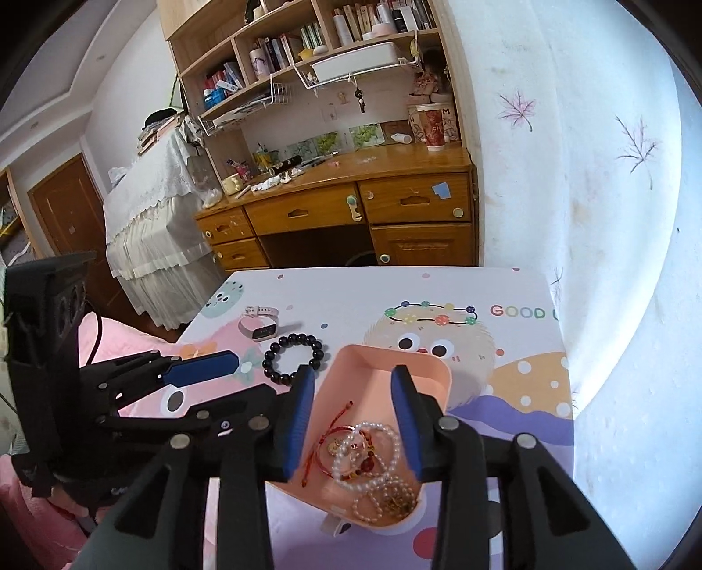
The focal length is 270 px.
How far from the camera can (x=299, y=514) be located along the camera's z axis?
0.20 m

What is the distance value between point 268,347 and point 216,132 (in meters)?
1.17

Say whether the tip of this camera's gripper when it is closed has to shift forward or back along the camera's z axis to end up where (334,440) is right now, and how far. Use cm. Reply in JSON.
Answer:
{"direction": "forward", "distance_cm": 12.9}

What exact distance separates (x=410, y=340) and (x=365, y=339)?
0.202ft

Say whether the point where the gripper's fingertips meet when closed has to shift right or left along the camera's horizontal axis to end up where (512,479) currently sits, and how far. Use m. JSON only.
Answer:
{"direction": "right", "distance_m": 0.044}

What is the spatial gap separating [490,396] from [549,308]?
166mm

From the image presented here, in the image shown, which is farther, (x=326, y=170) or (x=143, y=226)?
(x=143, y=226)

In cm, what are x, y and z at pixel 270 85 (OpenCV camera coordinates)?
(-34.3, -91.4, 81.3)

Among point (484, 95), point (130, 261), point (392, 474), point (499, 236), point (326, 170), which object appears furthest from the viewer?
point (130, 261)

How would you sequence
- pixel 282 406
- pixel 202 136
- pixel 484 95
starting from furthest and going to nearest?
pixel 202 136, pixel 484 95, pixel 282 406

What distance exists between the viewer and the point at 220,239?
3.699 feet

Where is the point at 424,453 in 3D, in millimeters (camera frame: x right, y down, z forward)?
(21, 43, 67)

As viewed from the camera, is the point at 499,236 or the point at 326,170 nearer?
the point at 499,236

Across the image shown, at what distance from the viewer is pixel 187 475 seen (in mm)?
52

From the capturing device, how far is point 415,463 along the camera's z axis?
68mm

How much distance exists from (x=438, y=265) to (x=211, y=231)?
1.01 metres

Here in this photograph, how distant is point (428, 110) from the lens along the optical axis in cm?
68.5

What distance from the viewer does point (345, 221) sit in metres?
0.88

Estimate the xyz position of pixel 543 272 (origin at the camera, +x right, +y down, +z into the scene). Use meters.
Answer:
(0.314, -0.050, 0.357)

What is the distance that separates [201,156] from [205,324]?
1.12 m

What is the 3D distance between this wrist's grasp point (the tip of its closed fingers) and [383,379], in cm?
18.5

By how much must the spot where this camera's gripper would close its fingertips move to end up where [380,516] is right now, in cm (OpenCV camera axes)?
(2.5, 15.7, 5.6)

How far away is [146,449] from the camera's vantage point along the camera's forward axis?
0.08 metres

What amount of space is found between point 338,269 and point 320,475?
0.36m

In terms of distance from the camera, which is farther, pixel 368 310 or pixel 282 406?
pixel 368 310

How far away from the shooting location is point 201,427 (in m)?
0.10

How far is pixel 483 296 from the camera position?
0.36 metres
